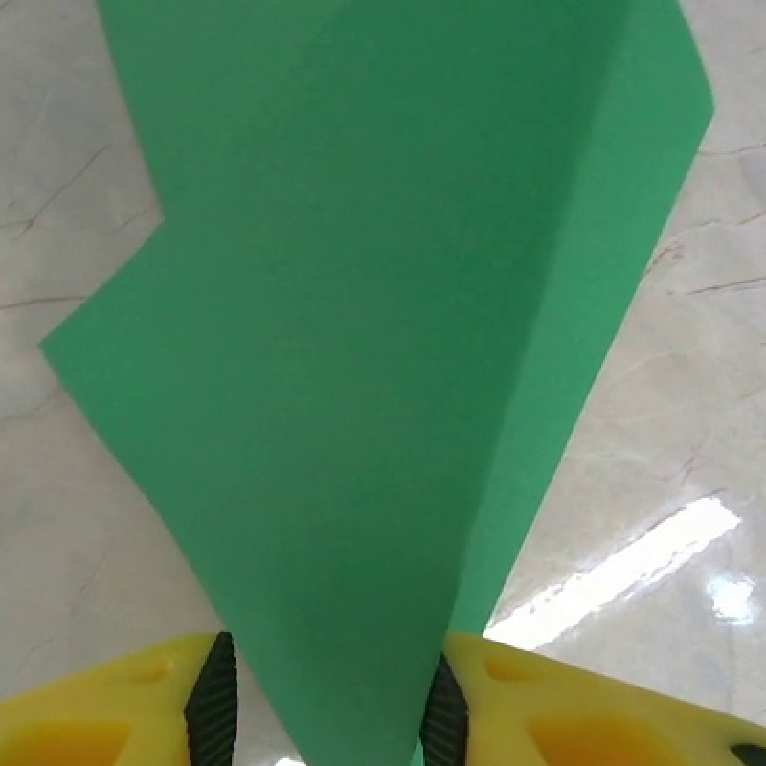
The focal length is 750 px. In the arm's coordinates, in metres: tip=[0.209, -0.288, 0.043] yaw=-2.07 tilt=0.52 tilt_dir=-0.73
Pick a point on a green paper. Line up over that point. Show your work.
Green paper: at (337, 370)
Spot straight below the gripper: (304, 621)
Error right in the picture ≈ 0.006 m
Error up in the picture ≈ 0.039 m
Picture right, in the arm's axes = (cos(yaw), sin(yaw)) = (cos(-2.07), sin(-2.07)) = (-0.479, -0.878)
Picture up, in the arm's axes = (-sin(yaw), cos(yaw)) = (0.878, -0.479)
Move = error right × picture right + error up × picture up = 0.006 × (-0.479, -0.878) + 0.039 × (0.878, -0.479) = (0.031, -0.024) m
Target = tip + move = (0.209, -0.288) + (0.031, -0.024) = (0.240, -0.312) m
Distance to move = √(0.031² + (-0.024)²) = 0.039 m
Lined up to begin with (within 0.02 m)? 0.039 ≥ 0.02, so no
